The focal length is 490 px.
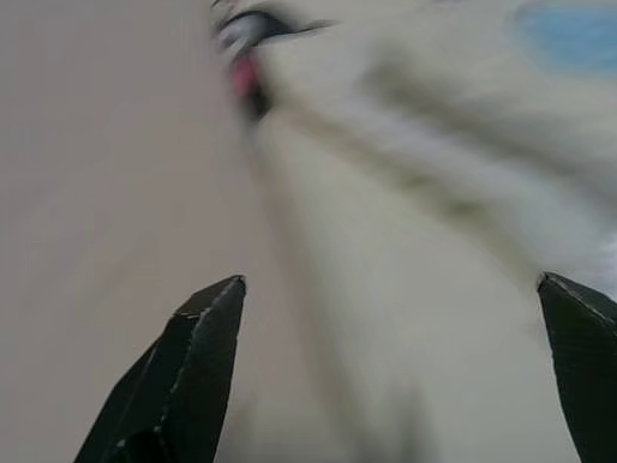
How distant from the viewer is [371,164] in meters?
0.308

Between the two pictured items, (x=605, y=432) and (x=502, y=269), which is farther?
(x=502, y=269)

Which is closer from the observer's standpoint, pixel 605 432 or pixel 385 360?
pixel 605 432

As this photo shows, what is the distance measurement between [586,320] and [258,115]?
1.077ft

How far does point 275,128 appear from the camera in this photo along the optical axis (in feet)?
1.170

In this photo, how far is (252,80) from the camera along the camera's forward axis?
0.402 m

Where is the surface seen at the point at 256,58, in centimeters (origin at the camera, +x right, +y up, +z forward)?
(-3.8, 12.9, 36.5)

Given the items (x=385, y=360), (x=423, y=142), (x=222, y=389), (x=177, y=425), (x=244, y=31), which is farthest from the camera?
(x=244, y=31)

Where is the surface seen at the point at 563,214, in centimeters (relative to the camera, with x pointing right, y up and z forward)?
(12.5, 0.9, 23.4)

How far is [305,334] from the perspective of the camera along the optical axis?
283 mm

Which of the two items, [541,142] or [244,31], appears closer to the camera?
[541,142]

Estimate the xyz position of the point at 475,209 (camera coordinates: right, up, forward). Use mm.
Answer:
(92, 12, 264)

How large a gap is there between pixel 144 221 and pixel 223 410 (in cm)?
28.0

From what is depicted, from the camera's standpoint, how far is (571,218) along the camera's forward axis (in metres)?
0.231

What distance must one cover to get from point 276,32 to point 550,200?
29.4 cm

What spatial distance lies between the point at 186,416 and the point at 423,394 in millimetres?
163

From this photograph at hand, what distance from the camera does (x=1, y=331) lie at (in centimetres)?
29.9

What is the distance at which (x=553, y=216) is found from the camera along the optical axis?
9.31 inches

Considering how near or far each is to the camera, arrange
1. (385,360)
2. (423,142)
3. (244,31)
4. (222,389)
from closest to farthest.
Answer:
(222,389)
(385,360)
(423,142)
(244,31)

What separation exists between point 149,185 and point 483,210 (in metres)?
0.244

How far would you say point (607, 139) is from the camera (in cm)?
22.4

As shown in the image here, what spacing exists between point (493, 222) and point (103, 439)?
23.2 cm

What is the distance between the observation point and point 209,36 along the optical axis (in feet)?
1.660
